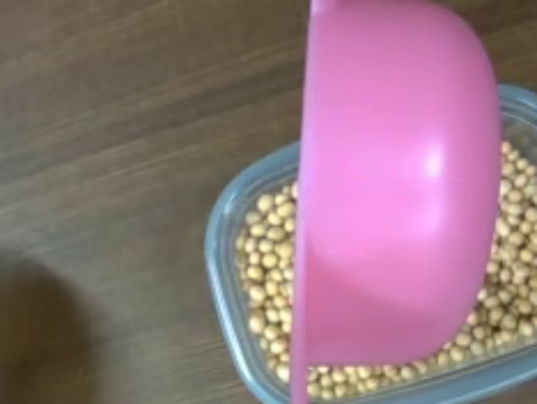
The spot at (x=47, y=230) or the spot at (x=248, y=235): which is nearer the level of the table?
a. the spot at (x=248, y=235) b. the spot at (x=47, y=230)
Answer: b.
